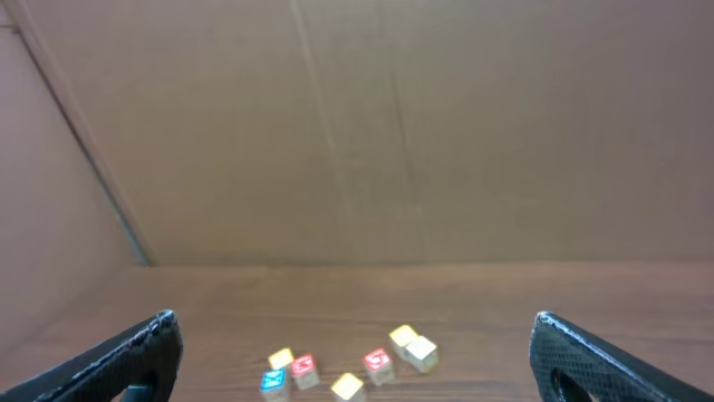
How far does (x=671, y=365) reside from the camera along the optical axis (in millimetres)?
415

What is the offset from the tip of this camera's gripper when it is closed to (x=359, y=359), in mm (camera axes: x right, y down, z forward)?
(9, 203, 444)

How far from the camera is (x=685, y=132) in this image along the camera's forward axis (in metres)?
0.49

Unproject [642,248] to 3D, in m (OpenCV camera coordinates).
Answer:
(0.459, 0.078, 0.571)

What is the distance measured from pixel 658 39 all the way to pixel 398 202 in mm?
432

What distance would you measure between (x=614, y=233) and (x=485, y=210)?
19.9cm

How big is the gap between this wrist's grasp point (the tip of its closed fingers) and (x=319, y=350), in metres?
0.53

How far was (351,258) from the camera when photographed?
0.78 meters

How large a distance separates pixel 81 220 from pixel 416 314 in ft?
3.05

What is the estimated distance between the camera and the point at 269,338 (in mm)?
630

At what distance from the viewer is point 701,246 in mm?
542

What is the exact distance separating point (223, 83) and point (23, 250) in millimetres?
644

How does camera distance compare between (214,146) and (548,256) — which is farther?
(214,146)

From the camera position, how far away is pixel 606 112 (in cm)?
50.8

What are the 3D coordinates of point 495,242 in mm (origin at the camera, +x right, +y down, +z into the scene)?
(256, 78, 651)

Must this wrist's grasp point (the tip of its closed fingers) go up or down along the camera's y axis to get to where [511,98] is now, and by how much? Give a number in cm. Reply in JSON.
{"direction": "up", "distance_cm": 18.6}

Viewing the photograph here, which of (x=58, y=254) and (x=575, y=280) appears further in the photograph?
(x=58, y=254)

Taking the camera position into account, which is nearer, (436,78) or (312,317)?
(436,78)

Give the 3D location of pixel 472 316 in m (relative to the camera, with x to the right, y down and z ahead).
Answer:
(0.184, 0.182, 0.559)

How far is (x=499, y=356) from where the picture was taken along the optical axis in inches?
18.97

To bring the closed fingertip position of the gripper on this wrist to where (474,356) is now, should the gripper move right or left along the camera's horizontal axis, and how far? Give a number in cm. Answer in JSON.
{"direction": "right", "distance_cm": 16.5}

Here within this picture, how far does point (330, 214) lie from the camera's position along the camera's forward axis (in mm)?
746

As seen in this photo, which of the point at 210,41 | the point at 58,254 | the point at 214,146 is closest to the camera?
the point at 210,41

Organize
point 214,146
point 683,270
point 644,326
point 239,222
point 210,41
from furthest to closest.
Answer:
point 239,222, point 214,146, point 210,41, point 683,270, point 644,326

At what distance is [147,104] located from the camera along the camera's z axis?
0.80 metres

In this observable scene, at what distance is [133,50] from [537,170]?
81.5cm

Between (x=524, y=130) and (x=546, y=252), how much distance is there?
0.22 metres
